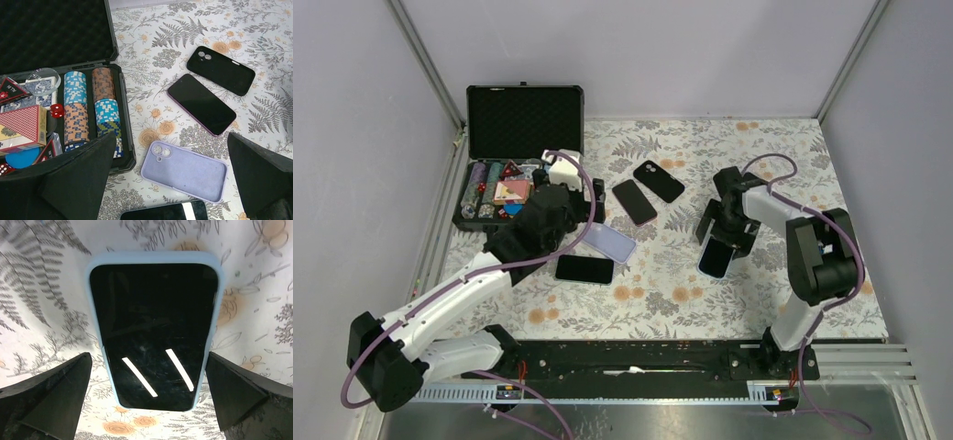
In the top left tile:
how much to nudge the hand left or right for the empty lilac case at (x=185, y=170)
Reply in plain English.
Maybe 2.7 cm to the right.
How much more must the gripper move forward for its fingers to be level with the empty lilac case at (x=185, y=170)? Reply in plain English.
Approximately 6.9 cm.
